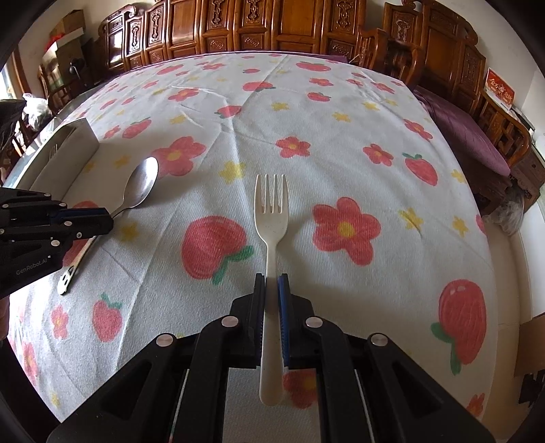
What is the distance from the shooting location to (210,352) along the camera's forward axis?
62 mm

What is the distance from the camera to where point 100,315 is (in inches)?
4.40

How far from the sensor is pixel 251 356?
0.218 ft

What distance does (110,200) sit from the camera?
167 mm

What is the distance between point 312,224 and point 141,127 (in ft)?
0.895

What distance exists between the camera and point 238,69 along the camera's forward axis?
13.43 inches

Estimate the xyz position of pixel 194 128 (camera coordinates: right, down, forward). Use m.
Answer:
(-0.092, -0.122, 0.219)

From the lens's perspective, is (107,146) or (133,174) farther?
(107,146)

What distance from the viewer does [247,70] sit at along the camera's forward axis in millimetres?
334

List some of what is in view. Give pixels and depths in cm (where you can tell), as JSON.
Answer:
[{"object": "cream plastic fork", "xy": [271, 211], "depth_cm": 15.0}, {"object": "purple cushioned bench", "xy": [469, 136]}, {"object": "holder", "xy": [68, 150]}]

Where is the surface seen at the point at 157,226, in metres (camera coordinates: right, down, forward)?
(-0.091, -0.003, 0.151)

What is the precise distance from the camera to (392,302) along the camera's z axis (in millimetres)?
122

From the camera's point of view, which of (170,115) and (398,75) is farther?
(398,75)

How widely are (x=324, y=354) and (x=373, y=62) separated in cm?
71.9

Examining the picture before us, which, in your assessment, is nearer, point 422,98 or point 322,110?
point 322,110

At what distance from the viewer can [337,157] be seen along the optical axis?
0.191 metres

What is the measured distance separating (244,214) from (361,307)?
106 mm

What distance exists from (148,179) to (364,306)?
0.651 ft
